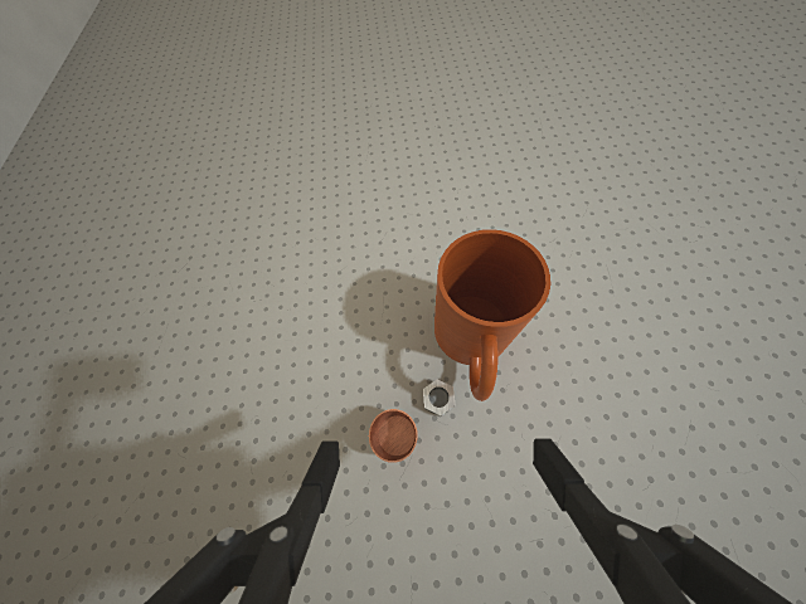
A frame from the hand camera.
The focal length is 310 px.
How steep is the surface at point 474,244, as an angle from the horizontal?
around 90 deg
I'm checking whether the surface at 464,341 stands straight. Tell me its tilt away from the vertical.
around 0 deg
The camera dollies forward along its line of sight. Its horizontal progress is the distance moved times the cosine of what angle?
around 66 deg
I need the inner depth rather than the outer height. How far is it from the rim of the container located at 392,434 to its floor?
around 30 millimeters
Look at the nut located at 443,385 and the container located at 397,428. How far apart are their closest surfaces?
around 14 millimeters
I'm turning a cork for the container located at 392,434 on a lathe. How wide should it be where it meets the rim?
around 34 millimeters
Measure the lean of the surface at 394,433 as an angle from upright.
around 90 deg
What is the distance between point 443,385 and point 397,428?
around 53 millimeters
